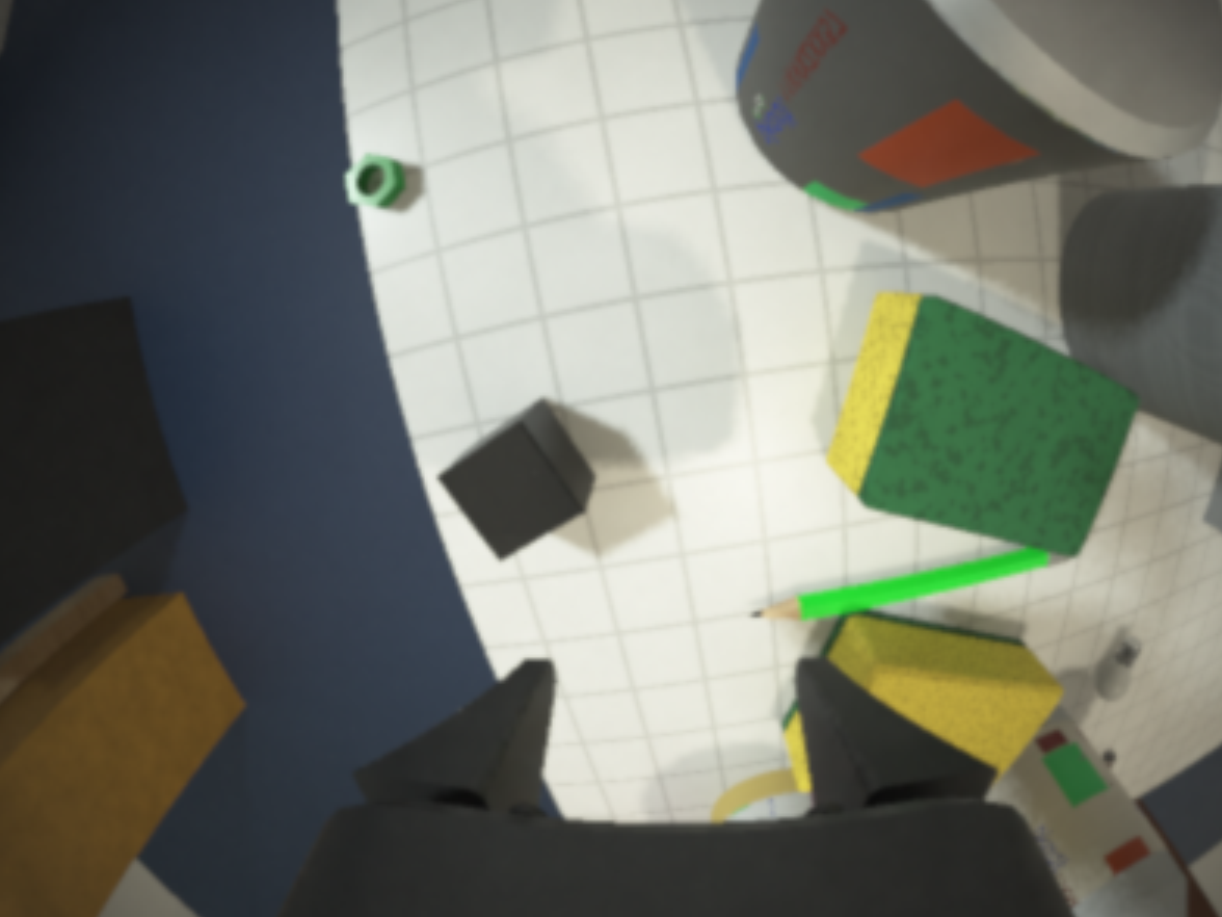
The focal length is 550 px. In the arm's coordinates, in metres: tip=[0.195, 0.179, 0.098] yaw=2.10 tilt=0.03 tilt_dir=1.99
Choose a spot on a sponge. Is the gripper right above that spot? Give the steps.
Sponge: pixel (977, 425)
Spot straight below the gripper: (668, 520)
Offset right in the picture ~ 0.083 m
Offset up in the picture ~ 0.041 m
Picture right, in the arm's axes = (cos(yaw), sin(yaw)) = (cos(2.10), sin(2.10)) = (-0.505, 0.863)
Picture up, in the arm's axes = (-sin(yaw), cos(yaw)) = (-0.863, -0.505)
Move = offset right * picture right + offset up * picture up = 0.083 * (-0.505, 0.863) + 0.041 * (-0.863, -0.505) = (-0.077, 0.051) m
New position = tip + move = (0.195, 0.179) + (-0.077, 0.051) = (0.118, 0.230) m
Distance to move = sqrt((-0.077)**2 + 0.051**2) = 0.092 m
Lined up (within 0.02 m)? 0.092 >= 0.02, so no
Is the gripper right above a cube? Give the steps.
Cube: pixel (519, 481)
Spot straight below the gripper: (668, 520)
Offset right in the picture ~ -0.039 m
Offset up in the picture ~ 0.024 m
Picture right, in the arm's axes = (cos(yaw), sin(yaw)) = (cos(2.10), sin(2.10)) = (-0.505, 0.863)
Picture up, in the arm's axes = (-sin(yaw), cos(yaw)) = (-0.863, -0.505)
Move = offset right * picture right + offset up * picture up = -0.039 * (-0.505, 0.863) + 0.024 * (-0.863, -0.505) = (-0.001, -0.046) m
New position = tip + move = (0.195, 0.179) + (-0.001, -0.046) = (0.194, 0.133) m
Distance to move = sqrt((-0.001)**2 + (-0.046)**2) = 0.046 m
Lined up (within 0.02 m)? 0.046 >= 0.02, so no
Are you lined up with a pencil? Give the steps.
Pencil: pixel (908, 584)
Spot straight below the gripper: (668, 520)
Offset right in the picture ~ 0.085 m
Offset up in the picture ~ -0.024 m
Picture right, in the arm's axes = (cos(yaw), sin(yaw)) = (cos(2.10), sin(2.10)) = (-0.505, 0.863)
Picture up, in the arm's axes = (-sin(yaw), cos(yaw)) = (-0.863, -0.505)
Move = offset right * picture right + offset up * picture up = 0.085 * (-0.505, 0.863) + (-0.024) * (-0.863, -0.505) = (-0.022, 0.085) m
New position = tip + move = (0.195, 0.179) + (-0.022, 0.085) = (0.173, 0.264) m
Distance to move = sqrt((-0.022)**2 + 0.085**2) = 0.088 m
Lined up (within 0.02 m)? 0.088 >= 0.02, so no
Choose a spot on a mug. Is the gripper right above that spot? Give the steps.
Mug: pixel (1204, 319)
Spot straight below the gripper: (668, 520)
Offset right in the picture ~ 0.139 m
Offset up in the picture ~ 0.080 m
Picture right, in the arm's axes = (cos(yaw), sin(yaw)) = (cos(2.10), sin(2.10)) = (-0.505, 0.863)
Picture up, in the arm's axes = (-sin(yaw), cos(yaw)) = (-0.863, -0.505)
Move = offset right * picture right + offset up * picture up = 0.139 * (-0.505, 0.863) + 0.080 * (-0.863, -0.505) = (-0.139, 0.080) m
New position = tip + move = (0.195, 0.179) + (-0.139, 0.080) = (0.056, 0.259) m
Distance to move = sqrt((-0.139)**2 + 0.080**2) = 0.160 m
Lined up (within 0.02 m)? 0.160 >= 0.02, so no
